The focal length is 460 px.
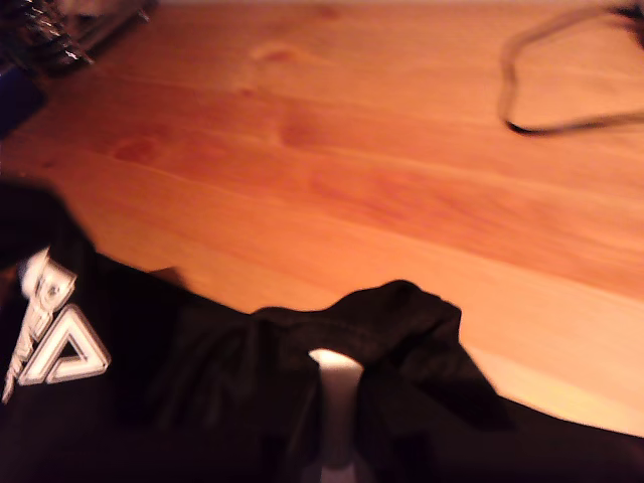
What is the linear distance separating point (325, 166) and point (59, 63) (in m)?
0.405

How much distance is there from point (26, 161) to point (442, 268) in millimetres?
415

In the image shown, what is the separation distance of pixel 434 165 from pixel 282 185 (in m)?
0.104

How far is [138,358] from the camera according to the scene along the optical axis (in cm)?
24.4

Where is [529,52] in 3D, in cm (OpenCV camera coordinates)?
(14.7, -13.8, 33.5)

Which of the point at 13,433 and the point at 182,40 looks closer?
the point at 13,433

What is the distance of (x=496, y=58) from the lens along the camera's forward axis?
34.2 centimetres

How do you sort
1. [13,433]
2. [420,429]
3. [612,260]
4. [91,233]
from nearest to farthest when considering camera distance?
[420,429]
[13,433]
[612,260]
[91,233]

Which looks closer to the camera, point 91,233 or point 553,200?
point 553,200

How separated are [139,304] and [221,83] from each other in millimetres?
251

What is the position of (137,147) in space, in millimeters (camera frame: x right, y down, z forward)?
(-168, -83, 405)

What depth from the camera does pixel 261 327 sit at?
0.766 feet

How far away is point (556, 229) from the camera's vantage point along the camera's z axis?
0.238 meters

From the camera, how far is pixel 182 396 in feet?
0.740

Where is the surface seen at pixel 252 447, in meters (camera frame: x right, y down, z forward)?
(-0.009, 0.025, 0.055)

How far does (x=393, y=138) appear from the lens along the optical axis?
1.043 feet

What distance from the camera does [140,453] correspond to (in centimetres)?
5.4

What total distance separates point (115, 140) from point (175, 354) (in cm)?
26.3

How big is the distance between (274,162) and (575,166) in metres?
0.196

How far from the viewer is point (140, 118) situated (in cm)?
43.7

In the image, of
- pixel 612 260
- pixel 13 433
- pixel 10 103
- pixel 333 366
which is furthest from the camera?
pixel 10 103

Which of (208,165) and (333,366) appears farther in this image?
(208,165)

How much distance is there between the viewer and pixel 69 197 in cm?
38.3
